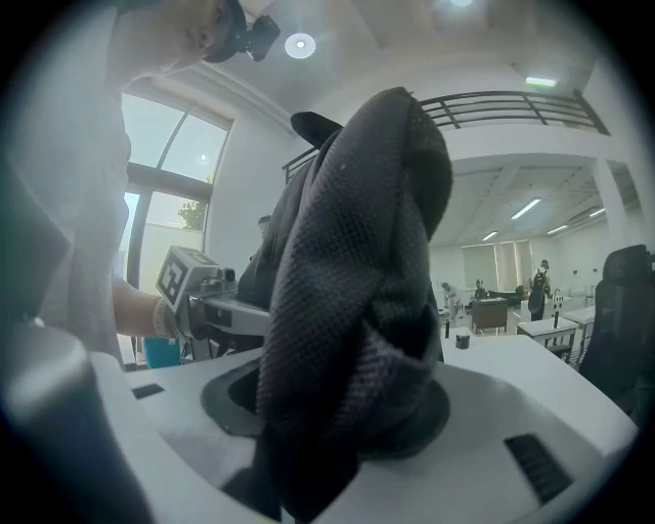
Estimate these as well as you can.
Question: How long would a straight line from the surface at <212, 219> to the surface at <236, 193> be? A rough figure will do.
Answer: I get 0.6 m.

Question: How long would a straight line from the surface at <211, 178> to the surface at <243, 192> be? A rough figure will do.
Answer: I get 0.7 m.

Question: How long would a straight line from the surface at <252, 162> to the surface at <239, 185> be? A rough figure will do.
Answer: I get 0.6 m.

